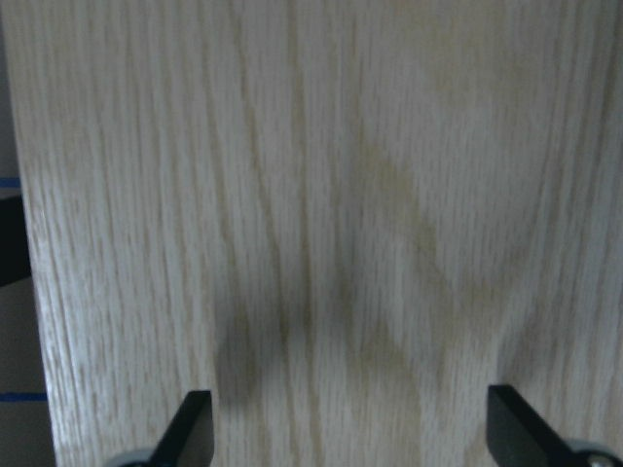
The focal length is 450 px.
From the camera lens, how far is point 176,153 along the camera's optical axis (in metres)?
0.147

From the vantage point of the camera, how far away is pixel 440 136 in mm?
145

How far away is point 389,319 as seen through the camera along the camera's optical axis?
158 millimetres

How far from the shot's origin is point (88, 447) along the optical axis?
0.166 metres

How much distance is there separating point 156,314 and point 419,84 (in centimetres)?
11.6

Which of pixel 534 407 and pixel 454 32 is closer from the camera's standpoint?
pixel 454 32

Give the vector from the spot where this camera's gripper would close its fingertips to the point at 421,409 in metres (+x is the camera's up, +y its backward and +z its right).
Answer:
(-0.006, -0.004, 0.028)

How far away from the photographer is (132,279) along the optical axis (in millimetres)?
155

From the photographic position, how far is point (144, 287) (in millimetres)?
155

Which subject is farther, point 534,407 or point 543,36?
point 534,407

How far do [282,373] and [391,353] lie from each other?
3.9cm

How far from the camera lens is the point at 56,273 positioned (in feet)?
0.506

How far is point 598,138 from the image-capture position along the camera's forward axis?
0.146 meters

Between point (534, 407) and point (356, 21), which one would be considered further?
point (534, 407)

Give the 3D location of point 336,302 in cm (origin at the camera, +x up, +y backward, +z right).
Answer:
(-2.4, -15.6, 0.8)

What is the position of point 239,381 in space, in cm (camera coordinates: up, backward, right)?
(-5.3, -16.1, -2.6)

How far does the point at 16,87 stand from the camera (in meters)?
0.143

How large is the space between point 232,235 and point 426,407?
0.305 ft

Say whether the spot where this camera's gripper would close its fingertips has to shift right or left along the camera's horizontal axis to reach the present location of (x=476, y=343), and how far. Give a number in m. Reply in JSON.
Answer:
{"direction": "right", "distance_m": 0.045}

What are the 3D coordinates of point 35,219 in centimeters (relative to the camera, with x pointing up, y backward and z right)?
(0.5, -15.1, -9.3)

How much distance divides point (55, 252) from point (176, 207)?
44 millimetres

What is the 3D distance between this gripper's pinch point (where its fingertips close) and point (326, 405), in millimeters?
9

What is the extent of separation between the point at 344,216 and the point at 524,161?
0.200ft

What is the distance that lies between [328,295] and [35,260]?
3.96 inches
